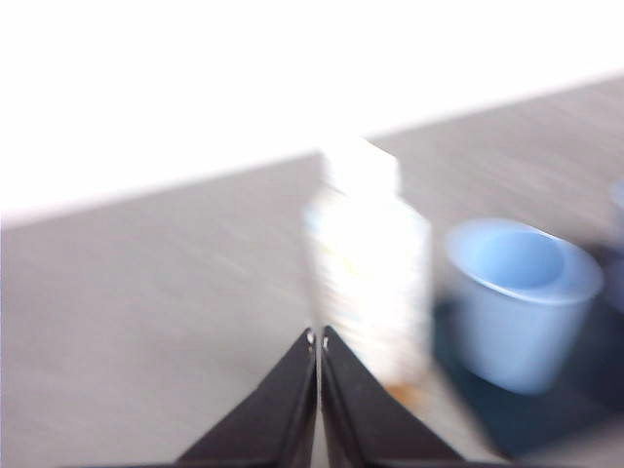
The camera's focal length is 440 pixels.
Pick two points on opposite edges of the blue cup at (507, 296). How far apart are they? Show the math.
Actual size ≈ 12.7 cm
Edges: (471, 372), (540, 230)
Apparent size = √((540 - 471)² + (372 - 230)²) = 158 px
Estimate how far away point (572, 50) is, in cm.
76.4
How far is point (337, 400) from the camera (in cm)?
8.6
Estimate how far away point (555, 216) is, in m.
0.531
